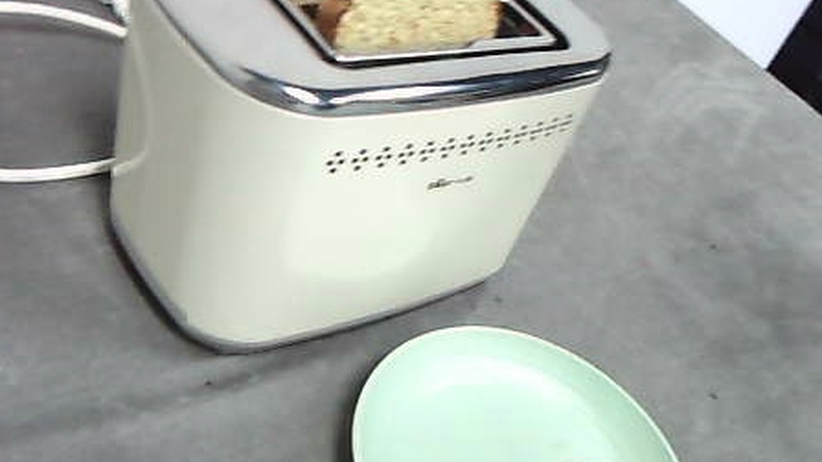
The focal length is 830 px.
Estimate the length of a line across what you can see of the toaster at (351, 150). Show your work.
Physical size ~ 24.5 cm
Edge pixels: (118, 124), (551, 173)
Size in the image = sqrt((551 - 118)**2 + (173 - 124)**2) = 436 px
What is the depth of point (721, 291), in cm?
67.9
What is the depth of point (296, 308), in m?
0.45
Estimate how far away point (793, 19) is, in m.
1.69
